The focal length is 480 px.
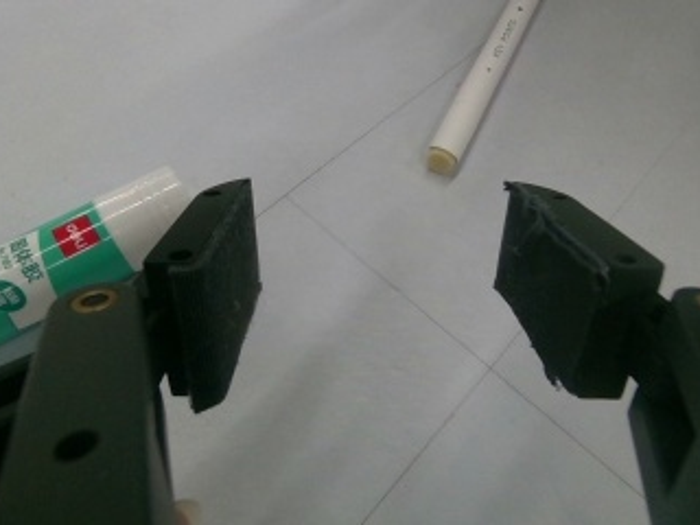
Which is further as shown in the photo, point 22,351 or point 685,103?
point 685,103

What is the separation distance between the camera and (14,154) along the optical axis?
0.586ft

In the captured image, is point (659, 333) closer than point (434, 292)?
Yes

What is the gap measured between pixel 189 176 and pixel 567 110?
0.157 metres

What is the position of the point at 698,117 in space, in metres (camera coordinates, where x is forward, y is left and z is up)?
(0.202, -0.149, 0.062)

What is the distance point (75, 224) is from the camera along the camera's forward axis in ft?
0.445

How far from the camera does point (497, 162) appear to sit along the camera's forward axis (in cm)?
18.5

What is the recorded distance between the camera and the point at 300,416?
0.442ft

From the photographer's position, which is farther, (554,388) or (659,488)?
(554,388)

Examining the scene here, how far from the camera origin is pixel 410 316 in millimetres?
152

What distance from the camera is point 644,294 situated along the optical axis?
77mm

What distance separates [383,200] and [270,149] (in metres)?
0.049

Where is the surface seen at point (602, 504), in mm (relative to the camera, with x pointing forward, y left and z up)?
(126, -68, -65)

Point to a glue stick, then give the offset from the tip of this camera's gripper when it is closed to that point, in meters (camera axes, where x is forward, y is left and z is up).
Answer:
[18, 276], offset (0.021, 0.095, -0.008)

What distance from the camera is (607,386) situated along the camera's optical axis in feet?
0.275

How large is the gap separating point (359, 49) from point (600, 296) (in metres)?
0.176

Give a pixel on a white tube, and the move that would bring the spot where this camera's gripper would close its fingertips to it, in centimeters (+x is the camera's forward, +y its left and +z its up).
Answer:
(484, 75), offset (8.7, -5.1, 7.2)

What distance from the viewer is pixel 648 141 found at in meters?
0.193

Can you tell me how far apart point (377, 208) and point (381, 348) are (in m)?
0.053
